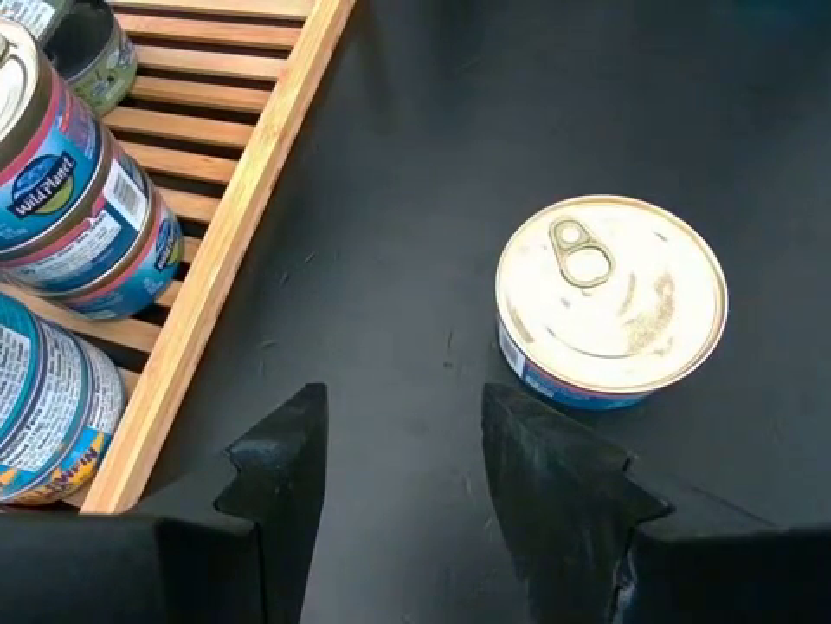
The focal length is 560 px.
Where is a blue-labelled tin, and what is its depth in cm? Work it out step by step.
Location: (611, 299)
Edges: (496, 303), (727, 303)
Apparent size = 727 - 496 = 231 px
Physical size ~ 8.1 cm
Depth = focal length * physical size / apparent size = 560 * 8.1 / 231 = 19.6 cm
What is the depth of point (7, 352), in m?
0.21
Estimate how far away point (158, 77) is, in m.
0.38
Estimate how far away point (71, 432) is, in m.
0.24
